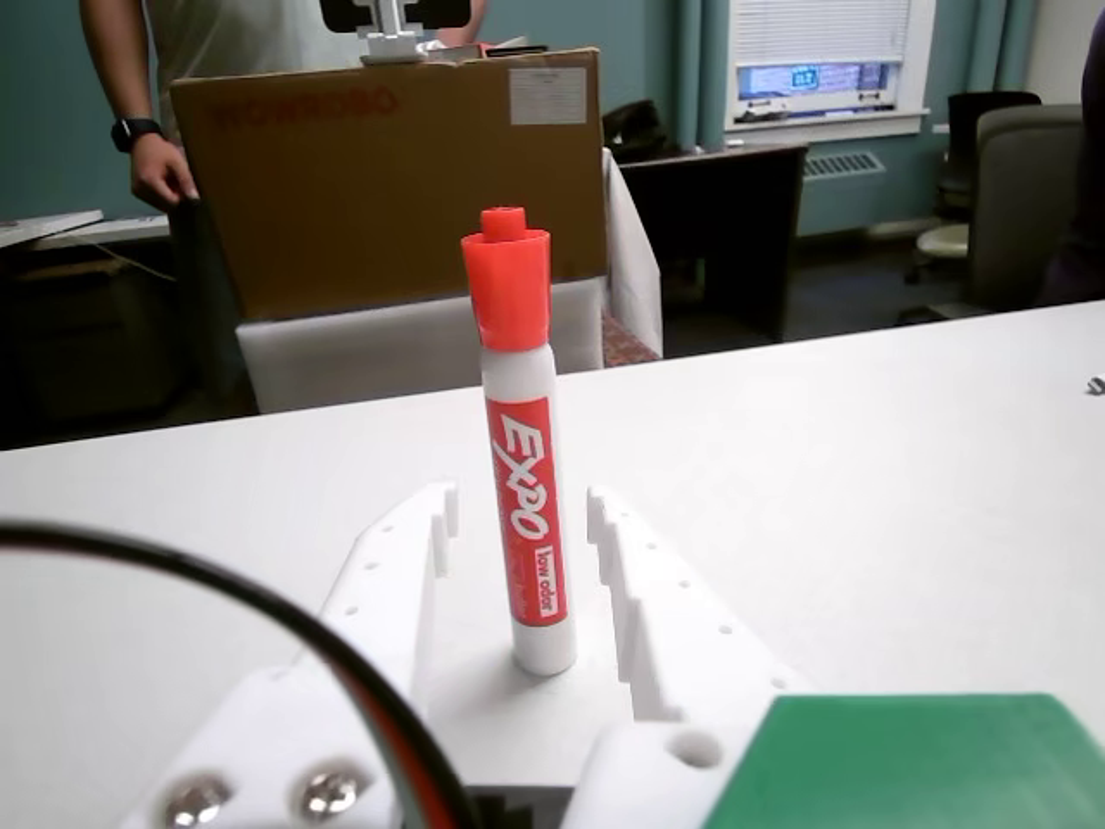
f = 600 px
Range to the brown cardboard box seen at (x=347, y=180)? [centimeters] around 57.5 cm
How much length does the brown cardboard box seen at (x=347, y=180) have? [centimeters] around 38.2 cm
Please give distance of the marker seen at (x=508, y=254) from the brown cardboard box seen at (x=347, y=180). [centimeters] around 54.3 cm
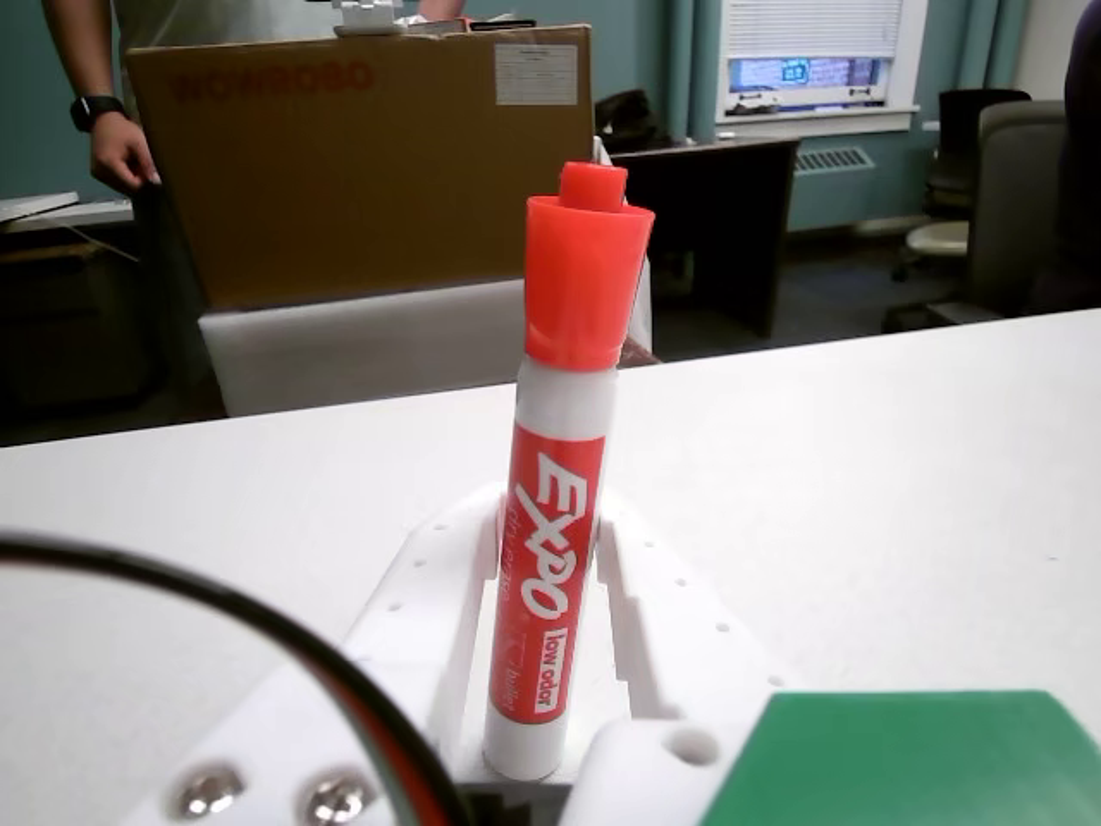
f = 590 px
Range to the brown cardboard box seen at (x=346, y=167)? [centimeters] around 53.9 cm
